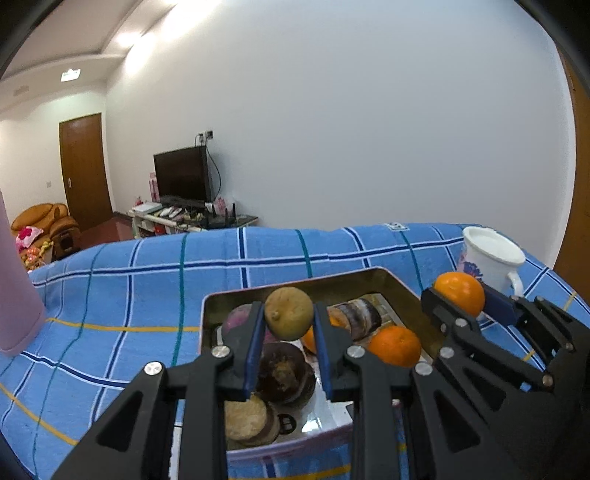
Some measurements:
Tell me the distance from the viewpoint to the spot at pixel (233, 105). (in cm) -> 130.8 cm
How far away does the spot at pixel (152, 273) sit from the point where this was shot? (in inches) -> 9.9 in
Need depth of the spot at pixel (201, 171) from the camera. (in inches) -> 59.6 in
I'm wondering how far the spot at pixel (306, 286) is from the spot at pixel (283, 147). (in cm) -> 124.6 cm
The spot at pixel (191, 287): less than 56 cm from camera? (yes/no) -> yes
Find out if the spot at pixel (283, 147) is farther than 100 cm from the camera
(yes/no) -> yes
